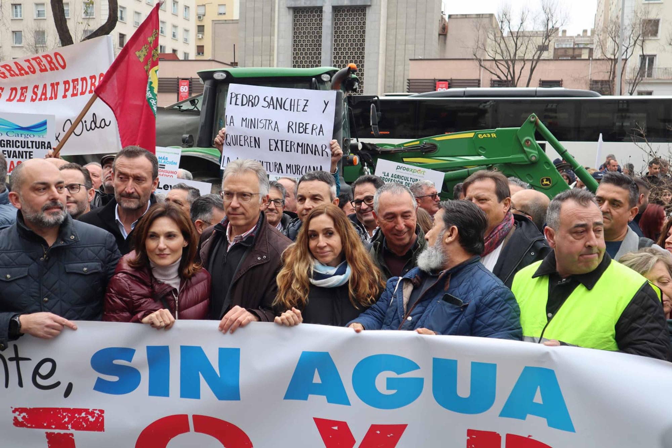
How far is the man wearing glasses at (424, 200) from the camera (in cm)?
610.9
